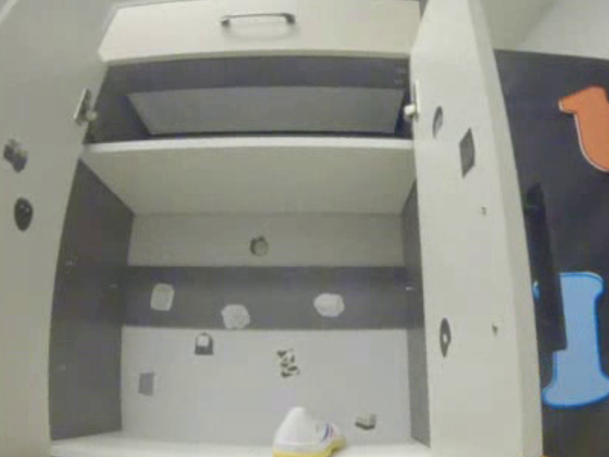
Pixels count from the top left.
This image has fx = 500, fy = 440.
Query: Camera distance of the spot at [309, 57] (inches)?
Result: 27.5 inches
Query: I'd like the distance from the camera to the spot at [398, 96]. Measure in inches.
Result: 31.4 inches
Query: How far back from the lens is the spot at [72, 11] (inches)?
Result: 21.7 inches
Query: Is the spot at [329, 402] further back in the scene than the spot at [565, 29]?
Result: nope
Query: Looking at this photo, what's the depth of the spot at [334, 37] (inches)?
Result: 27.3 inches
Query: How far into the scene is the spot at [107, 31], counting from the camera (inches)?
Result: 28.0 inches
